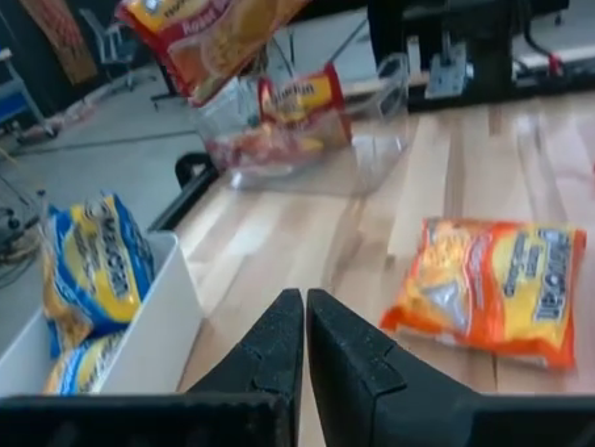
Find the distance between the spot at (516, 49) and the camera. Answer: Maybe 62.7cm.
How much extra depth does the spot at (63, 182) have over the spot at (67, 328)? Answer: It's 315.3cm farther away.
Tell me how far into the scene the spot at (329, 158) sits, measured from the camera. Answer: Close to 58.7cm.
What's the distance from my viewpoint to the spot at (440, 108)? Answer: I'd estimate 63.0cm.
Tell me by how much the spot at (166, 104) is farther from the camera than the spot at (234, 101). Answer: Around 410.5cm deeper.
